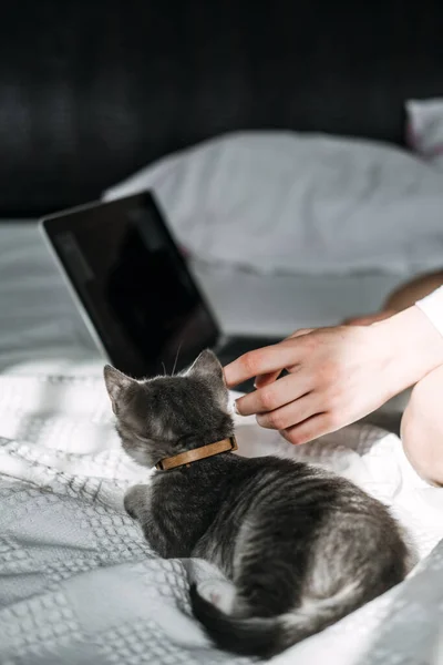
> What is the Euclidean distance between the gray tabby kitten located at (250, 518) and the laptop located at (137, 287)? Use a full sentence.
In the real scene, the gray tabby kitten located at (250, 518) and the laptop located at (137, 287) are separated by 51.1 cm, point to point.
> What is the Euclidean distance between the spot at (387, 333) and the tan cat collar located at (197, 454)? Use a full sentence.
In the real scene, the spot at (387, 333) and the tan cat collar located at (197, 454) are separated by 18.2 cm, point to point.
> What is the Euclidean distance between the spot at (366, 550) and the spot at (428, 327)? Use a full sentence.
In the real scene, the spot at (366, 550) and the spot at (428, 327) are separated by 22.4 cm, point to point.
> Estimate the camera's range to the gray tabby kitten. Use a full sentence.
Looking through the camera, the gray tabby kitten is about 81.2 cm away.
> What's the depth to the laptop? Use a full sentence.
The distance from the camera to the laptop comes out to 127.7 cm.
> Report the depth value at the tan cat collar. Use a full sentence.
The estimated depth of the tan cat collar from the camera is 86.3 cm.
